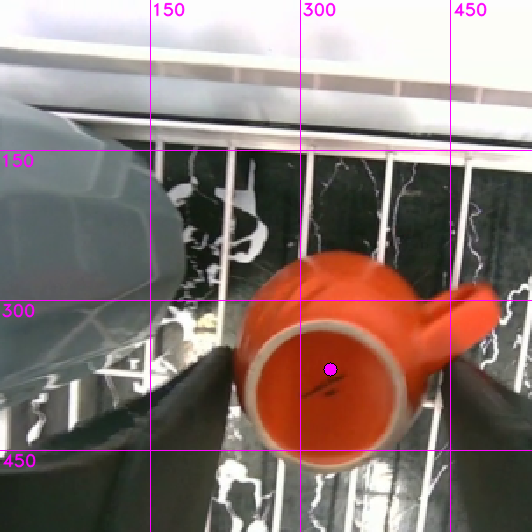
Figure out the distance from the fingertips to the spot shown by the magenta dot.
21 mm
